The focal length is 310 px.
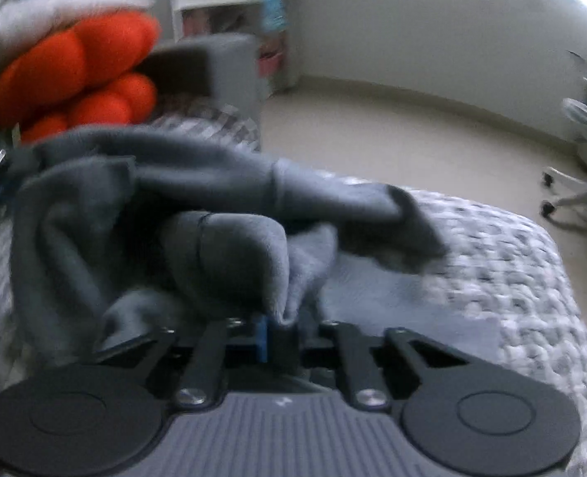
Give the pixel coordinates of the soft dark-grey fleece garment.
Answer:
(205, 208)

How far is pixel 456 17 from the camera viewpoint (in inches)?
50.13

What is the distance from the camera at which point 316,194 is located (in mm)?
187

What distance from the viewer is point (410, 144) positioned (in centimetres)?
134.3

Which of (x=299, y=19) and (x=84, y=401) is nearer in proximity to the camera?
(x=84, y=401)

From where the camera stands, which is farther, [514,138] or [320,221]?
[514,138]

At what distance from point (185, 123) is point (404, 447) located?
1.846 ft

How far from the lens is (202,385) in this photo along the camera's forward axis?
6.1 cm

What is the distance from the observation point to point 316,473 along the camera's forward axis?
3.8 cm

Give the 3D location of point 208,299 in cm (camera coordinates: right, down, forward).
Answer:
(-4.3, 3.1, 14.9)

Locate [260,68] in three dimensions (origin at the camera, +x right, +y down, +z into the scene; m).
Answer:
(-0.185, -0.988, 1.589)

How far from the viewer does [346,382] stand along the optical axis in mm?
65

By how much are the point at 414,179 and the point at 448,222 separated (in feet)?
3.043

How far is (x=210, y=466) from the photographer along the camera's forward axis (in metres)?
0.038

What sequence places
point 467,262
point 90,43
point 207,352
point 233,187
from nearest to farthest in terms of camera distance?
point 207,352 → point 233,187 → point 467,262 → point 90,43

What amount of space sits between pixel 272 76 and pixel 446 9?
1.189 metres

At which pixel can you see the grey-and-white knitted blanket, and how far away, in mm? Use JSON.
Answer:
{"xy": [507, 257], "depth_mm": 244}

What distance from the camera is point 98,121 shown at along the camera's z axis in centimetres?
39.0

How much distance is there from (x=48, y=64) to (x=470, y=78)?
203.8 centimetres
